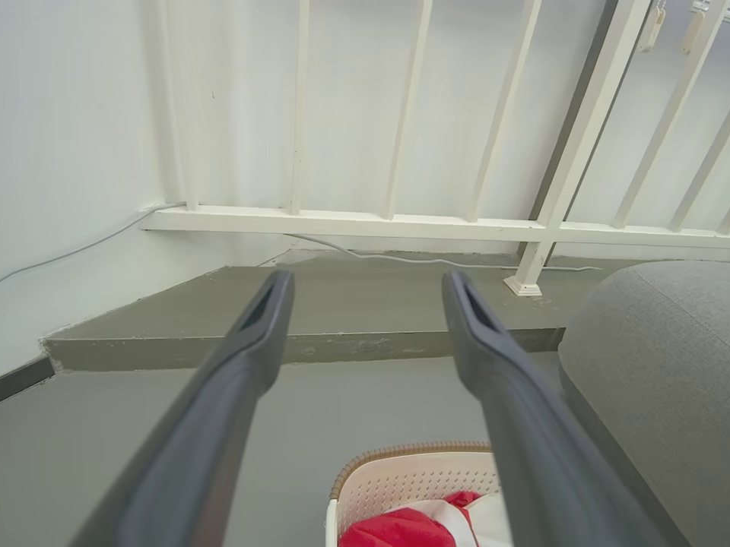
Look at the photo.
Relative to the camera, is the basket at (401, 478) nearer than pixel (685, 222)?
yes
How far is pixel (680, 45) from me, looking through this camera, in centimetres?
77.7
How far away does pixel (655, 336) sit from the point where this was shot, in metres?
0.509
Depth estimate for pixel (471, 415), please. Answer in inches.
27.0
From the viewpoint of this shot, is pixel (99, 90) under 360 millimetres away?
no
